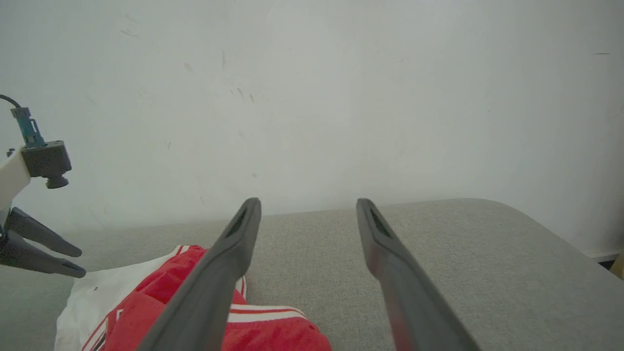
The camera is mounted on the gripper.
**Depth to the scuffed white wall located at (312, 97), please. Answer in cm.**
43

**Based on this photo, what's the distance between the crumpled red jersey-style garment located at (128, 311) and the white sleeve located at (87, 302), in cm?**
15

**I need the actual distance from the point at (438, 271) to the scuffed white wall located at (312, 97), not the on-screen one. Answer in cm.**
33

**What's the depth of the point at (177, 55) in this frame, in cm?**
40

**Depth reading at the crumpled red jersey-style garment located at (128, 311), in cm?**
18

